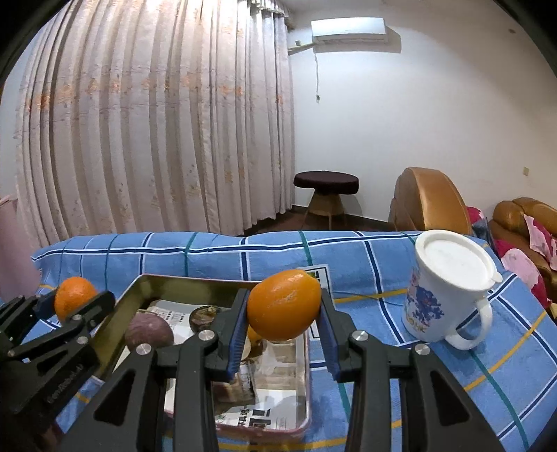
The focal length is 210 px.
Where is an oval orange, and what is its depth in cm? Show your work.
Position in the image: (284, 305)
Edge pixels: (246, 309), (320, 303)
Span in pixels = √((320 - 246)² + (309 - 303)²) = 74 px
True span ≈ 3.5 cm
Depth = focal length × true span / span in pixels = 210 × 3.5 / 74 = 9.9 cm
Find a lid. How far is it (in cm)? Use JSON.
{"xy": [456, 259], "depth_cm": 15.5}
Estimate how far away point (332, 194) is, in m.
1.870
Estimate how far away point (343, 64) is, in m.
1.640
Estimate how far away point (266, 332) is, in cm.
9.2
